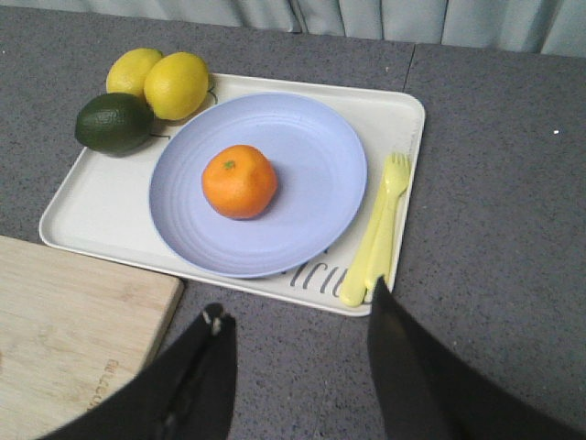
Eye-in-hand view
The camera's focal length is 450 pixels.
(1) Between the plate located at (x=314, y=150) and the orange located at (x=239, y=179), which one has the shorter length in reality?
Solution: the orange
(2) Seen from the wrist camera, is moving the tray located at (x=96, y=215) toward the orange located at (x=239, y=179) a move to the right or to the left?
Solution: right
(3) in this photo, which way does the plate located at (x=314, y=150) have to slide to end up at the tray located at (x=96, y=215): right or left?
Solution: left
